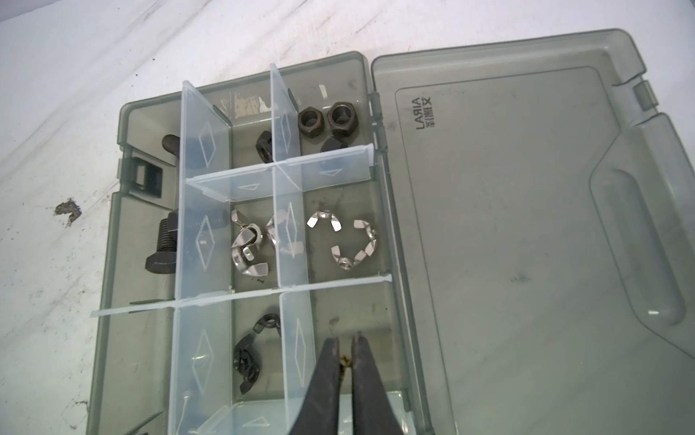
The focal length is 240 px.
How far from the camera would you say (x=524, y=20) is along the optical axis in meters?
0.214

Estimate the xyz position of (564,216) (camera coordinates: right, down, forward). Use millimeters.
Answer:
(158, 4, 174)

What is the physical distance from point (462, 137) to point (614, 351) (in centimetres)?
16.1

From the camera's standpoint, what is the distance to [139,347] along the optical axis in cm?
17.9

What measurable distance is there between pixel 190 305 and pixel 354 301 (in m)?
0.106

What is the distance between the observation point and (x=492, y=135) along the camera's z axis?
0.626 feet

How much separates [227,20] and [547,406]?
1.347 ft

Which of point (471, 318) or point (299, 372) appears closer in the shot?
point (299, 372)

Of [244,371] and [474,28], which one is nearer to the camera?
[244,371]

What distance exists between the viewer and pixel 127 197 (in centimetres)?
18.3

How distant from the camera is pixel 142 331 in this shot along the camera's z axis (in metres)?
0.183

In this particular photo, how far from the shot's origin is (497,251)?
0.579 feet

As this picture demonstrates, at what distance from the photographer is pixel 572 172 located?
18.0 cm

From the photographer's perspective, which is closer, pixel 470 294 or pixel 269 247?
pixel 470 294

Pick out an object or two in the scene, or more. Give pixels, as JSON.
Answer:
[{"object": "clear divider", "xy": [202, 211]}]

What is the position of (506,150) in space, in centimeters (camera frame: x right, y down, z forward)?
(12.6, -4.3, 18.9)

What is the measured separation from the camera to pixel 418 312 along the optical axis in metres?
0.176

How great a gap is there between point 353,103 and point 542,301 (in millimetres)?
197
